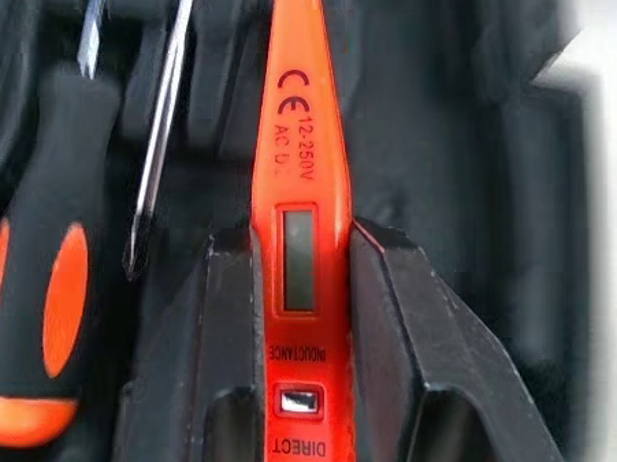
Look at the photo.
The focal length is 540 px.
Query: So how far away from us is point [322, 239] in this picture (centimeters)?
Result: about 9.2 cm
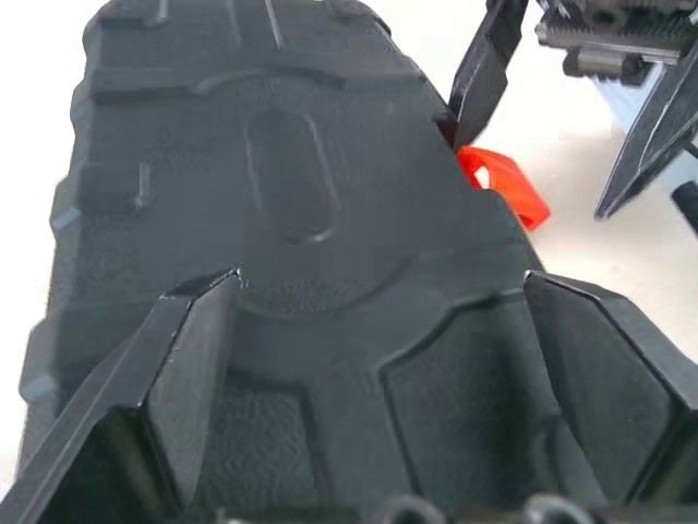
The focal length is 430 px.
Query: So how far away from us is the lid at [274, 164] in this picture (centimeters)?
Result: about 14.0 cm
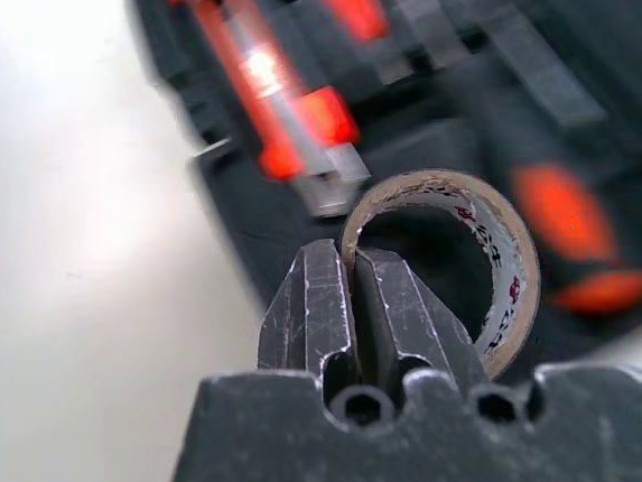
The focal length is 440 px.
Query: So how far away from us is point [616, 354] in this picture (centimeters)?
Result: about 12.6 cm
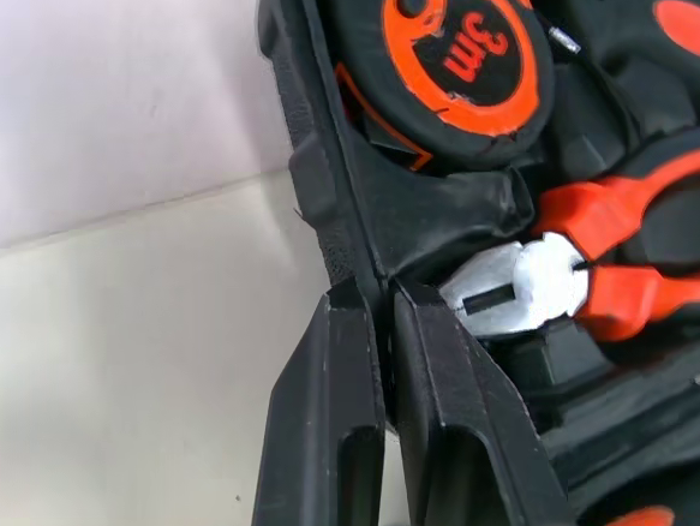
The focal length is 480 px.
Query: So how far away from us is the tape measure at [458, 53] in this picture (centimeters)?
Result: about 10.4 cm
